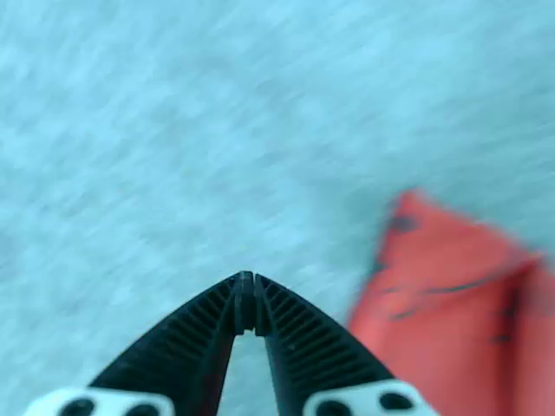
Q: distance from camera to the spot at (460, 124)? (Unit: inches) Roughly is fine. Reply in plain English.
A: The camera sees the spot at (460, 124) at a depth of 7 inches.
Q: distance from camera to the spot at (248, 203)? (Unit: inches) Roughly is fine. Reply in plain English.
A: The camera sees the spot at (248, 203) at a depth of 8 inches.
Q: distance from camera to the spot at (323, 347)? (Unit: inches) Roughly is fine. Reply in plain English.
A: The camera sees the spot at (323, 347) at a depth of 4 inches.
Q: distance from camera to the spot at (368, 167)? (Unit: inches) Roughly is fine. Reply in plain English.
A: The camera sees the spot at (368, 167) at a depth of 7 inches.
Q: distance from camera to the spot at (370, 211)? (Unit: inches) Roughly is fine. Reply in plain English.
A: The camera sees the spot at (370, 211) at a depth of 8 inches.
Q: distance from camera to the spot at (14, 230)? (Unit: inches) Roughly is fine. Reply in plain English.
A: The camera sees the spot at (14, 230) at a depth of 8 inches.
